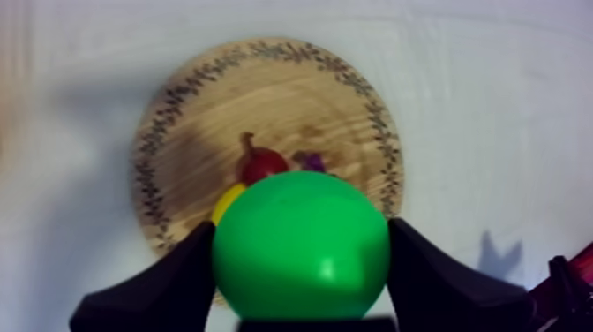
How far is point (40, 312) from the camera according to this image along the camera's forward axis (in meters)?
0.33

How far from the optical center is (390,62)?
17.09 inches

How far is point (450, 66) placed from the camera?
46.1cm

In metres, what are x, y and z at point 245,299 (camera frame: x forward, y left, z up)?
(0.109, 0.017, -0.045)

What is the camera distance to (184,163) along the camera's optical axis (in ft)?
1.21

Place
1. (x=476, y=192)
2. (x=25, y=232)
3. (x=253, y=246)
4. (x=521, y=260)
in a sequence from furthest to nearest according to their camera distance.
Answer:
1. (x=521, y=260)
2. (x=476, y=192)
3. (x=25, y=232)
4. (x=253, y=246)

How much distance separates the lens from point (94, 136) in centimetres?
34.4

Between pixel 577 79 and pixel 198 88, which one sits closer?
pixel 198 88

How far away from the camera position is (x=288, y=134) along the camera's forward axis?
1.312 ft

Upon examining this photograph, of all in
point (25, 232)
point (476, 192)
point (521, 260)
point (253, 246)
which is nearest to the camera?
point (253, 246)

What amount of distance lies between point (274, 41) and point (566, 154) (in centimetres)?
63.8

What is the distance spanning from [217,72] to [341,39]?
16.6 cm

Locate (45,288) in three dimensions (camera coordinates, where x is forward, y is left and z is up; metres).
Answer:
(0.328, 0.321, -0.154)

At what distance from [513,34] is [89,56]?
0.68m

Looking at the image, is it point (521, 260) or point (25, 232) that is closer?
point (25, 232)

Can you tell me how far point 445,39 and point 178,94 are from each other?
389 mm

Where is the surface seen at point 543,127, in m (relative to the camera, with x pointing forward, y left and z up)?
(0.530, -0.478, 0.079)

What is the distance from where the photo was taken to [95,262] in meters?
0.35

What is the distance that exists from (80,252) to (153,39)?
0.885 feet

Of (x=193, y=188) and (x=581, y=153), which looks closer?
(x=193, y=188)

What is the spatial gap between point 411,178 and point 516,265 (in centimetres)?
32.3

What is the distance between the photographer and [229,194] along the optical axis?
36.9 centimetres

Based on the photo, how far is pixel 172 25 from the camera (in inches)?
14.19
